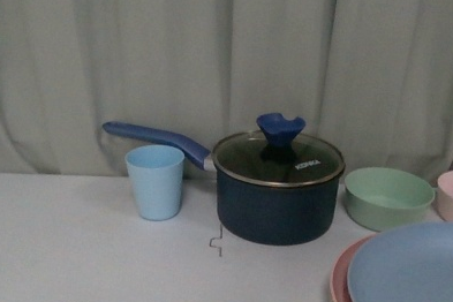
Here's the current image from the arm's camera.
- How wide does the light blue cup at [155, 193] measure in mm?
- 64 millimetres.
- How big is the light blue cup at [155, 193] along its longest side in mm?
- 105 millimetres.
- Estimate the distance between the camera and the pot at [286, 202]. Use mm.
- 538 millimetres.
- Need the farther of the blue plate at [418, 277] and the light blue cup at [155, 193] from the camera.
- The light blue cup.
